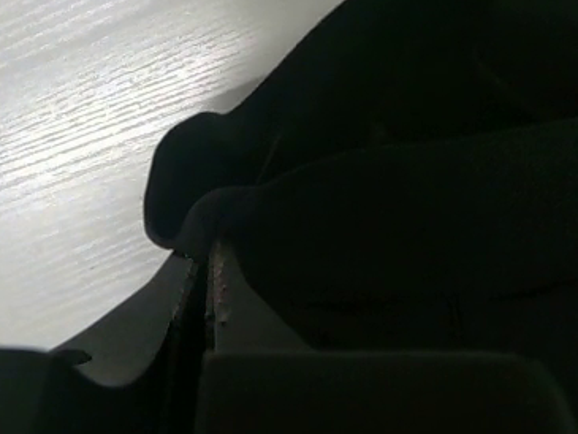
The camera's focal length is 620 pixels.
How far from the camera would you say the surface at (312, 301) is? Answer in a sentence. Its depth is about 235 millimeters.
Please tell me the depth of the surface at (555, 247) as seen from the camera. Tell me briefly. 236 millimeters.
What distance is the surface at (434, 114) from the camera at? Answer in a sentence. I'd estimate 230 millimeters.
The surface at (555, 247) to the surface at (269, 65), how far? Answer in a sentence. I get 123 millimeters.
